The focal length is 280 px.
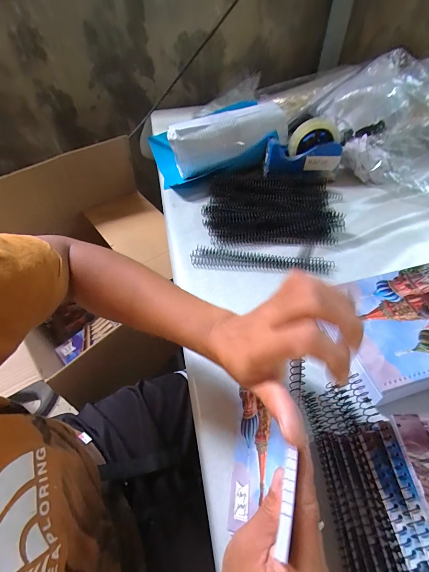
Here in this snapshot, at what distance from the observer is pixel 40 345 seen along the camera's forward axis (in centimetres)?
66.0

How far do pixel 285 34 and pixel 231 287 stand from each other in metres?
0.883

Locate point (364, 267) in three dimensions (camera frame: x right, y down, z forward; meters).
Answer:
(0.255, -0.031, 0.477)

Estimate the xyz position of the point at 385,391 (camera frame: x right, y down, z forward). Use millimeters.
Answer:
(190, 117, 310)

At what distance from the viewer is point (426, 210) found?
0.572 meters

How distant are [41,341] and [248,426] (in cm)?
59.0

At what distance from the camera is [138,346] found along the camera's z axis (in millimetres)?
599

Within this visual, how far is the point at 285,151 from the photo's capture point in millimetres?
607

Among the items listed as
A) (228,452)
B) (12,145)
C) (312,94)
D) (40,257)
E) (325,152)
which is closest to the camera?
(40,257)

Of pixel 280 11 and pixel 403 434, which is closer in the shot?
pixel 403 434

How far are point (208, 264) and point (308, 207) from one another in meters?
0.230

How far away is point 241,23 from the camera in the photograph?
33.86 inches

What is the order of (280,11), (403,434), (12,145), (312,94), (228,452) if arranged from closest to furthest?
(403,434), (228,452), (312,94), (280,11), (12,145)

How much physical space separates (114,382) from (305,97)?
765 millimetres

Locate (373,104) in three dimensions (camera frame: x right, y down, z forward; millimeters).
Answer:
(322, -367, 566)

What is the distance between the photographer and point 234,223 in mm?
516

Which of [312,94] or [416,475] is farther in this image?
[312,94]

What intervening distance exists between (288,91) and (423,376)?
64.6 cm

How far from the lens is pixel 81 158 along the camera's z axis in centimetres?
68.1

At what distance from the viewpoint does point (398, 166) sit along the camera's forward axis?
0.579 meters

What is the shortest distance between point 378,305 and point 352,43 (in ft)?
3.256

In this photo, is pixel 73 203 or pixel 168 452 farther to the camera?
pixel 73 203

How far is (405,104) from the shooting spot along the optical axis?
1.908ft
